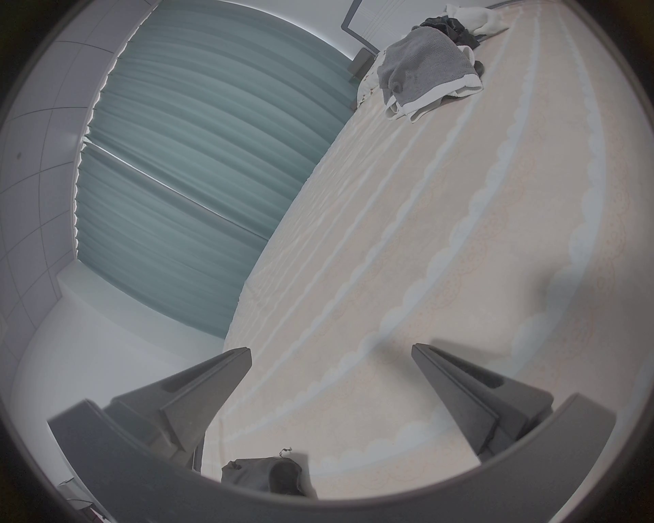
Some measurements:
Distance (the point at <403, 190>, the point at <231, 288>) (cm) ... 195.8
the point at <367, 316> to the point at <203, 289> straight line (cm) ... 209.0
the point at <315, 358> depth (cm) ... 18.6
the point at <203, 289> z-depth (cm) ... 169.0
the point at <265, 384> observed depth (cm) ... 25.6
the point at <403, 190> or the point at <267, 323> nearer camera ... point at <403, 190>
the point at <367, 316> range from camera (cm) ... 15.4
